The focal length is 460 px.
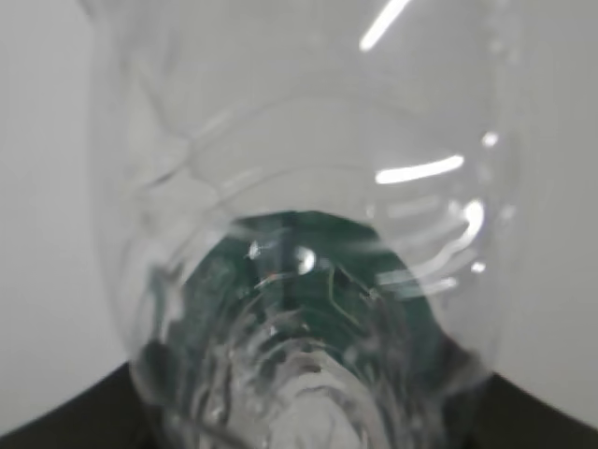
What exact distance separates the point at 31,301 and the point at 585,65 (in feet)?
1.364

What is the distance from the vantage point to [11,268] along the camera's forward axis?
28.2 centimetres

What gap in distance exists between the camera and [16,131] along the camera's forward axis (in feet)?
1.051

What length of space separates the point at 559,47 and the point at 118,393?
15.01 inches

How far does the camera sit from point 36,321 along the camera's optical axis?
0.283 metres

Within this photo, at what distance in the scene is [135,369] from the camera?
0.080 m

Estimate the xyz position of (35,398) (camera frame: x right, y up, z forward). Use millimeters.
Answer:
(-151, -108, 262)

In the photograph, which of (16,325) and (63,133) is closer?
(16,325)

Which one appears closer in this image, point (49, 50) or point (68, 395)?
point (68, 395)

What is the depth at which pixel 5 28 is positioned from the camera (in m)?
0.343

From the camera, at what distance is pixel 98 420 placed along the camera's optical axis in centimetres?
6.4

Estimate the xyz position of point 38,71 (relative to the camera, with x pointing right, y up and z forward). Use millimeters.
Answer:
(-203, 105, 358)

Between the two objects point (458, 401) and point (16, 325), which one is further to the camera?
point (16, 325)

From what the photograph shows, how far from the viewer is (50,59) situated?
1.223 feet

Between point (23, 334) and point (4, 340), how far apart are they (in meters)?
0.012

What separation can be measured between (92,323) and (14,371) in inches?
2.42

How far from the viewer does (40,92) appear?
352mm
